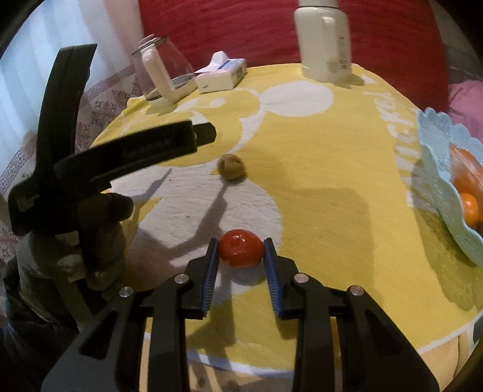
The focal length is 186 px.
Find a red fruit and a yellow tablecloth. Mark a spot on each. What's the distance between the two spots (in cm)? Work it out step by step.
Red fruit: pixel (239, 252), depth: about 10.9 cm
Yellow tablecloth: pixel (332, 187), depth: about 15.9 cm
Gap in the image plane: about 9.7 cm
Depth gap = 15.9 - 10.9 = 5.0 cm
Straight-line distance = sqrt(gap in the image plane^2 + depth gap^2) = sqrt(9.7^2 + 5.0^2) = 10.9 cm
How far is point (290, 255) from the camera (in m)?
0.131
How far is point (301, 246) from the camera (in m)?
0.133
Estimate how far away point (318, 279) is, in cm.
11.4
